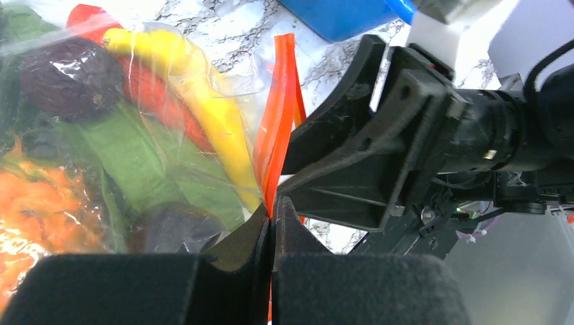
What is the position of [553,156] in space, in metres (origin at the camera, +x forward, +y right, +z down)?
(0.187, 0.170, -0.006)

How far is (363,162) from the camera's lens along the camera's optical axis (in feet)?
0.567

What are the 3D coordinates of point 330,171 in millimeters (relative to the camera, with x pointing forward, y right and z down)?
(174, 24, 3)

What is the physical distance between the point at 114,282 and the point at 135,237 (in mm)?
219

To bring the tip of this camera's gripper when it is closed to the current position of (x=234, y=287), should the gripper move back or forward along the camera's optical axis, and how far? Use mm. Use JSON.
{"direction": "back", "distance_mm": 103}

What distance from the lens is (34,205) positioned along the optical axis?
0.193 meters

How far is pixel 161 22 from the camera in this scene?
267 millimetres

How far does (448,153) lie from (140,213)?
0.722ft

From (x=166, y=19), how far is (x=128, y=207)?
0.176m

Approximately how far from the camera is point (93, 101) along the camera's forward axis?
216 millimetres

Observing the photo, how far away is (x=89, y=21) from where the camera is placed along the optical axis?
225 millimetres

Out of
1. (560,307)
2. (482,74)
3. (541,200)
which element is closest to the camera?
(541,200)

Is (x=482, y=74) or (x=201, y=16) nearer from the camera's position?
(x=201, y=16)

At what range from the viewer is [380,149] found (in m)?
0.157

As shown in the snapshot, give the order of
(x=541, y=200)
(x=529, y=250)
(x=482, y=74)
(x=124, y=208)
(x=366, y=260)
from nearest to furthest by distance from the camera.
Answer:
(x=366, y=260)
(x=124, y=208)
(x=541, y=200)
(x=482, y=74)
(x=529, y=250)

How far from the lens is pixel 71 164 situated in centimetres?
20.7

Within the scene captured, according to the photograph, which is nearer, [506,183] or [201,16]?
[201,16]

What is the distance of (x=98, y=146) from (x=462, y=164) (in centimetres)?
25.3

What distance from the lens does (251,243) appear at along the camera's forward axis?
0.284ft

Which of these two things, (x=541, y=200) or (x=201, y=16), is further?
(x=541, y=200)

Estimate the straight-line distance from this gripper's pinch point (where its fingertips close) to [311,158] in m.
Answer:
0.077

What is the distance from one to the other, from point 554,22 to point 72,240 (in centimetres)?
74.0

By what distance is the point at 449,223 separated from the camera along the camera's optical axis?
449mm

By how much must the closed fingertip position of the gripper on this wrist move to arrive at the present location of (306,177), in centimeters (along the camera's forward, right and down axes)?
(2.9, 1.8, -1.2)

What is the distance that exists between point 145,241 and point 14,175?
9.3 cm

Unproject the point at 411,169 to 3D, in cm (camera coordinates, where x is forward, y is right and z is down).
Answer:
(16.5, 6.9, 0.2)

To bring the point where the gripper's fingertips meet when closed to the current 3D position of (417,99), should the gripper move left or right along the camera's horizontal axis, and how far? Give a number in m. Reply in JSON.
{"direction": "right", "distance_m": 0.067}
